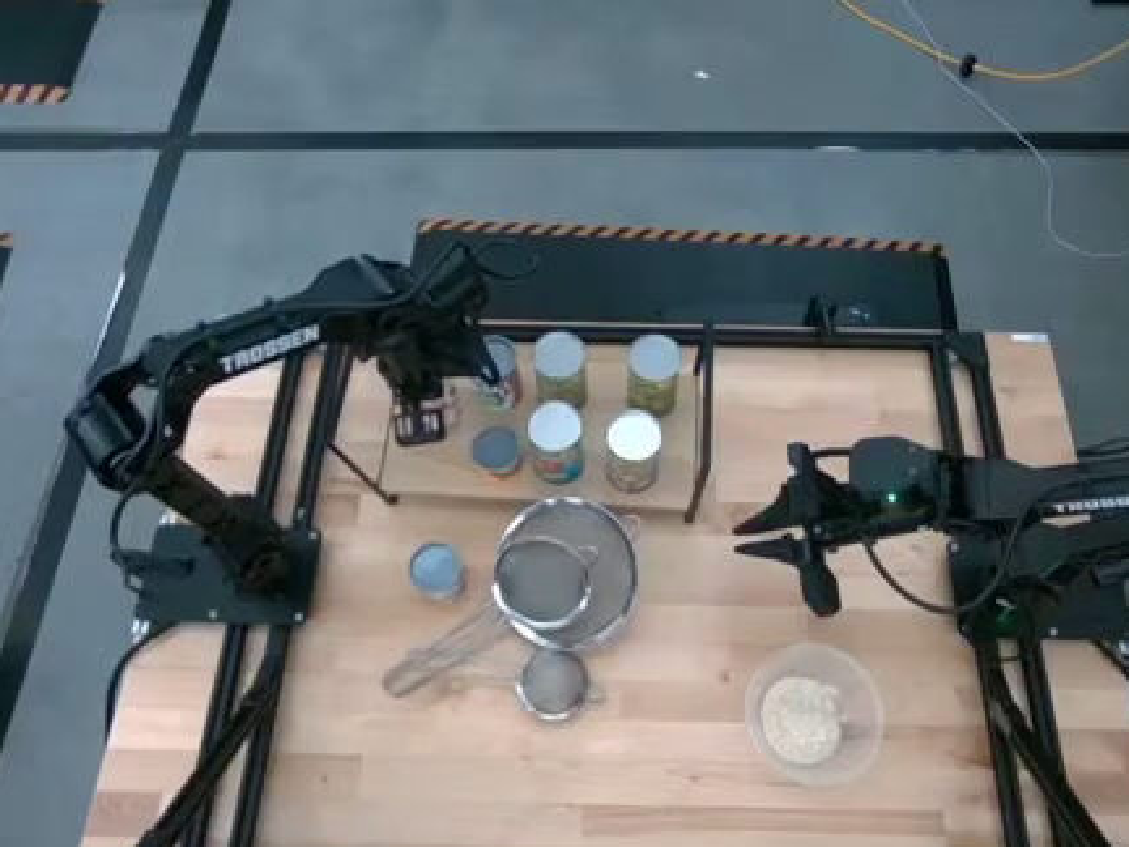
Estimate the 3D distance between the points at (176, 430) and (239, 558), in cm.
25.0
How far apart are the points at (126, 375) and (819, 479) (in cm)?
63.5
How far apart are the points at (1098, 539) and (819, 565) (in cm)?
29.3
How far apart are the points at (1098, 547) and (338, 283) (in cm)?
79.1
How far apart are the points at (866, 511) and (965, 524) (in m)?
0.095
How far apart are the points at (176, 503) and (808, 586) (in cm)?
61.5
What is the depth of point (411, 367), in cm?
88.1
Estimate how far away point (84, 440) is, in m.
0.682
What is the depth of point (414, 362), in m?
0.874
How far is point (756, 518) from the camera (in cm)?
90.7
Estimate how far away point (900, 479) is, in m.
0.754
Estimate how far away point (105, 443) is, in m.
0.675
